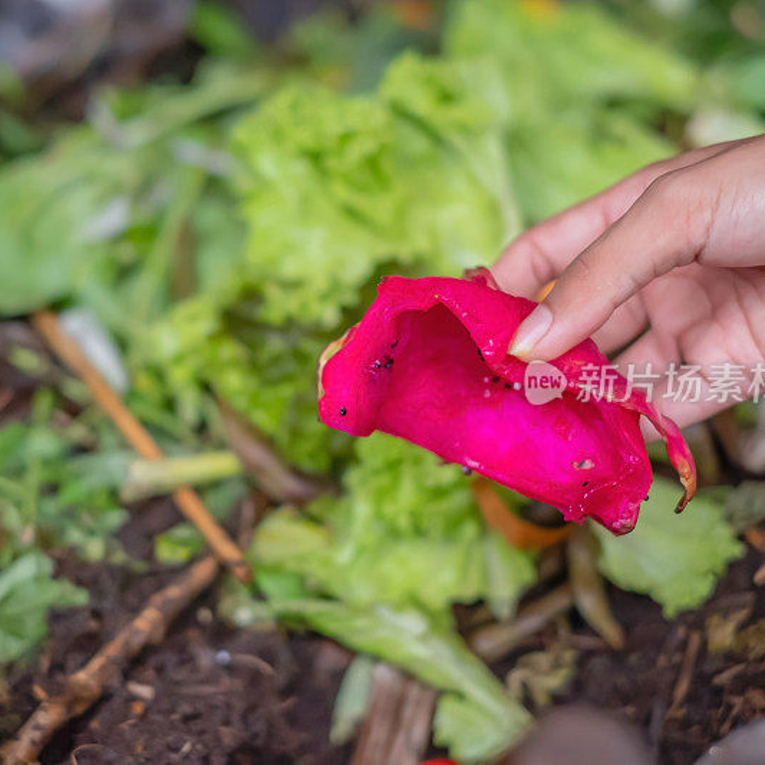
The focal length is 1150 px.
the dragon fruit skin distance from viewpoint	28.4 centimeters
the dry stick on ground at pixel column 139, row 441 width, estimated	0.7 centimeters
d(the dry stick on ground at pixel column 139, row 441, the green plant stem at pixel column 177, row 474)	2.5 centimeters
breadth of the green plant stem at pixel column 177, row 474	1.0 centimeters
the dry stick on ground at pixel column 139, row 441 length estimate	12.2 centimeters
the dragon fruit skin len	9.1 centimeters
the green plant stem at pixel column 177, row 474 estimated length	4.1 centimeters
